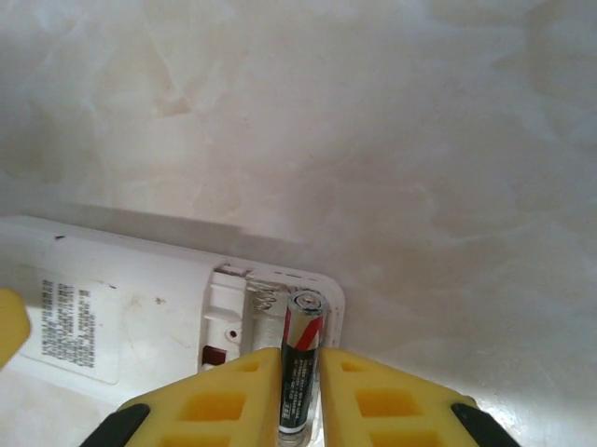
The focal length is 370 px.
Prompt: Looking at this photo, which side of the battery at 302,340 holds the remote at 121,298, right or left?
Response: left

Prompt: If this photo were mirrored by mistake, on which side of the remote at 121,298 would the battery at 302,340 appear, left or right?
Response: left

